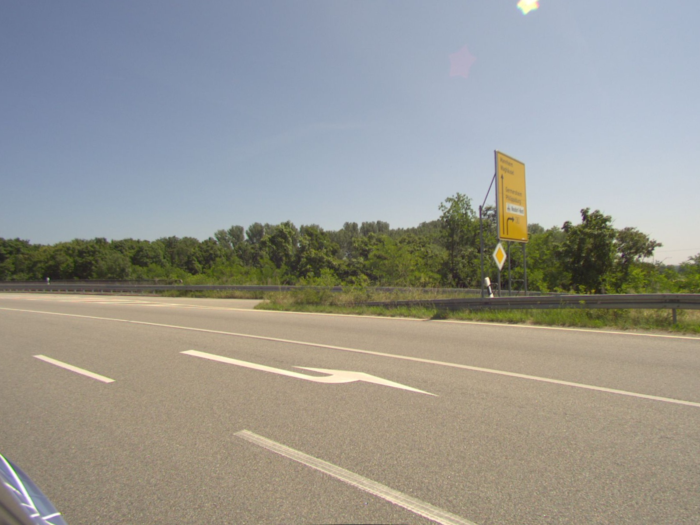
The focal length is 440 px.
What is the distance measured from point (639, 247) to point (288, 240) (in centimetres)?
2327

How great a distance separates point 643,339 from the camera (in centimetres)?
766

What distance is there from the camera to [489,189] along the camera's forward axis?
39.4ft

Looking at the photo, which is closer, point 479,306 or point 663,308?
point 663,308

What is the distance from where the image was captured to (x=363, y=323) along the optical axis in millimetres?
11026

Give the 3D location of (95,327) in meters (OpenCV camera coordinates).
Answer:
(-6.48, 1.62, 11.33)

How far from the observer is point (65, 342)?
915cm

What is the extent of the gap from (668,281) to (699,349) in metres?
14.6

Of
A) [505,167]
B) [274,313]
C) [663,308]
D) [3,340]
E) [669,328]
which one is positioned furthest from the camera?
[274,313]

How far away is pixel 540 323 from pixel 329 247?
27.3 m

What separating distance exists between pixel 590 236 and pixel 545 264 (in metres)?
2.60

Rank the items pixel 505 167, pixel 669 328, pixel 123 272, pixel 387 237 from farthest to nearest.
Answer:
pixel 123 272 → pixel 387 237 → pixel 505 167 → pixel 669 328

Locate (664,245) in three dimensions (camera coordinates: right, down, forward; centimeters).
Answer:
(1666, -86, 2266)

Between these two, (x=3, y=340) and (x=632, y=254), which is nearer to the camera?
(x=3, y=340)

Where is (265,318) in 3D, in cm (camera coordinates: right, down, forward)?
(-242, 158, 1270)

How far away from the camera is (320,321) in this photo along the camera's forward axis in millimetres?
11814

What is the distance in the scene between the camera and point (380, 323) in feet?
36.1

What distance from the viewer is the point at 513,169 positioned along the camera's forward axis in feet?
41.4

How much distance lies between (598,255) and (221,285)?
2322 centimetres

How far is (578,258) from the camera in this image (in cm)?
2140

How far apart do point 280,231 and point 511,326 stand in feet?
83.5

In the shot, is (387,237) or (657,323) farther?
(387,237)

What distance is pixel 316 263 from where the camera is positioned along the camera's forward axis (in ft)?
117
